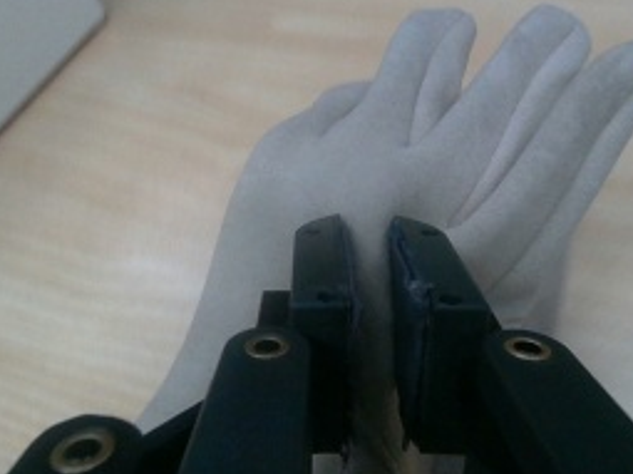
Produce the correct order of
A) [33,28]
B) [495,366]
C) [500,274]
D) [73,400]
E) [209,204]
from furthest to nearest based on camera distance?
[33,28], [209,204], [73,400], [500,274], [495,366]

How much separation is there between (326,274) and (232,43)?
0.746ft

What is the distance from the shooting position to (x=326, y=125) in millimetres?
153

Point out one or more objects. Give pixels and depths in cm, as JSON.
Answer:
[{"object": "glove", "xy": [482, 105], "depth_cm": 13.9}]

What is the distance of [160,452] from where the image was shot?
0.204 ft

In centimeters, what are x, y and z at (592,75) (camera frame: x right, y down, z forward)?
(6.7, -3.9, 13.2)

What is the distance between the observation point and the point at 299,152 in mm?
142

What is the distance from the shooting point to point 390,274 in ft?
0.325

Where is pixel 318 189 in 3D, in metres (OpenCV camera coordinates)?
(0.001, -0.011, 0.129)

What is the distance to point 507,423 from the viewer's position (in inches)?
2.41

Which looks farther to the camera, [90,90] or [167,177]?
[90,90]

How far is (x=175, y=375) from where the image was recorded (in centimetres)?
16.3

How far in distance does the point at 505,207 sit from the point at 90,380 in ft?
0.465

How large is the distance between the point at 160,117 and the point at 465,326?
212mm

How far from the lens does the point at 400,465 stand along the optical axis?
0.090 meters

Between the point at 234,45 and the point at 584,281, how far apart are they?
20.1 centimetres

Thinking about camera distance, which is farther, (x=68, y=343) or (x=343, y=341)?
(x=68, y=343)

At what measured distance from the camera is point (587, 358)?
0.537 feet
